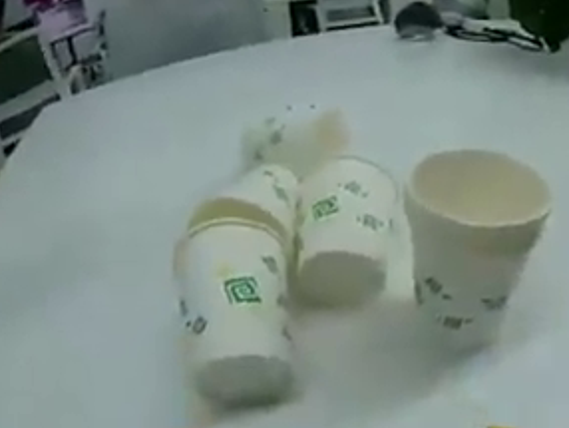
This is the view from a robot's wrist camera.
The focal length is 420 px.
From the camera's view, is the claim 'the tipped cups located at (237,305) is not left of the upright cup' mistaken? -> Yes
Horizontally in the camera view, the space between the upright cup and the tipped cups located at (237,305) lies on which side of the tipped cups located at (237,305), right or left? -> Right
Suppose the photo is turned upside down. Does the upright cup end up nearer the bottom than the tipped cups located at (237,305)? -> Yes
